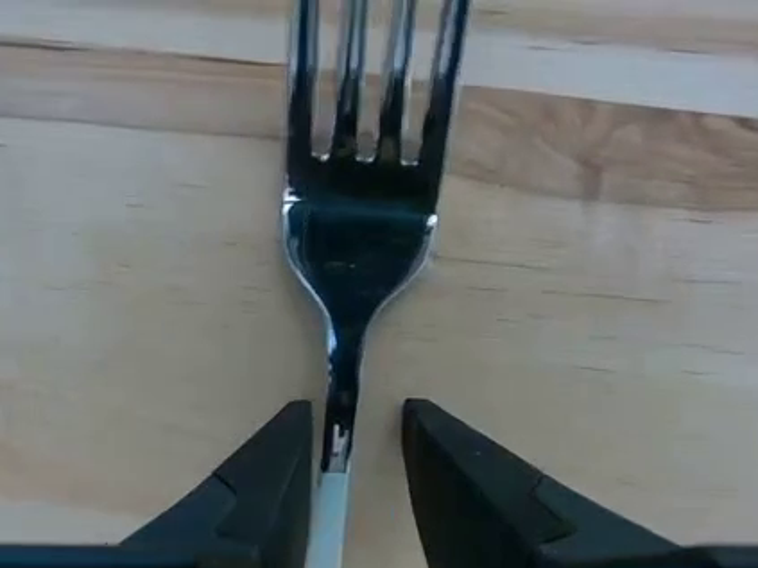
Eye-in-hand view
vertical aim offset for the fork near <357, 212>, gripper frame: Up 4.1 cm.
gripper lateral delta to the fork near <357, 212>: Left 0.3 cm.
